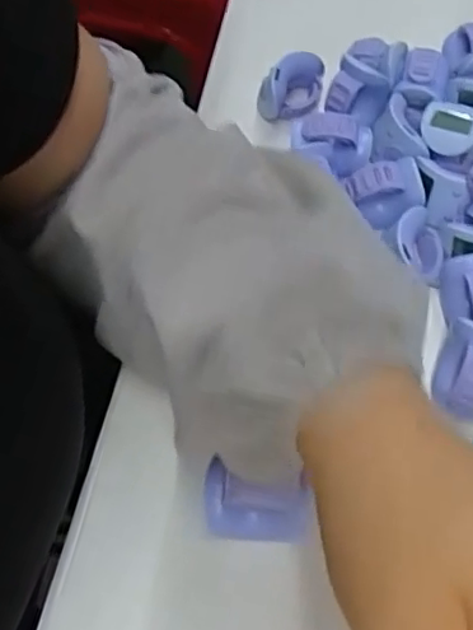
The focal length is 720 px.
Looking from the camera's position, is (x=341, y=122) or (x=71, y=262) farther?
(x=341, y=122)

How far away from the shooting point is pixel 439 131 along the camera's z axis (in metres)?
0.341

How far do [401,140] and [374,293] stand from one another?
13.9 cm

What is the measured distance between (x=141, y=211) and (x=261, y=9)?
2.282ft

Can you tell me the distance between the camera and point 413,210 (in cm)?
32.6

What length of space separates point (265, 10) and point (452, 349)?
0.707m

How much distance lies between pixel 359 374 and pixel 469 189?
14.0cm

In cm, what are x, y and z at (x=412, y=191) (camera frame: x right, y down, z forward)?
(8.3, -5.9, 33.1)

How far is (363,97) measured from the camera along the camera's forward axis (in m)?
0.358

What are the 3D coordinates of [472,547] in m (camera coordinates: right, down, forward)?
(0.059, 0.056, 0.192)

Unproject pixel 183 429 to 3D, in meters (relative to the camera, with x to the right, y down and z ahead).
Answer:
(-0.017, 0.036, 0.258)

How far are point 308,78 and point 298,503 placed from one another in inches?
8.77

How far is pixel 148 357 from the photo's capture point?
11.66 inches

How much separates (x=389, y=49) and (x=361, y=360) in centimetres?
21.4

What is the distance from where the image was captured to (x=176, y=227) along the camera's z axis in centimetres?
27.5

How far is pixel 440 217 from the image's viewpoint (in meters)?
0.342

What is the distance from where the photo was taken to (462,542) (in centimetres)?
19.3

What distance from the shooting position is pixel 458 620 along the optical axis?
0.188 metres

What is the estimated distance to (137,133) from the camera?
0.299 metres
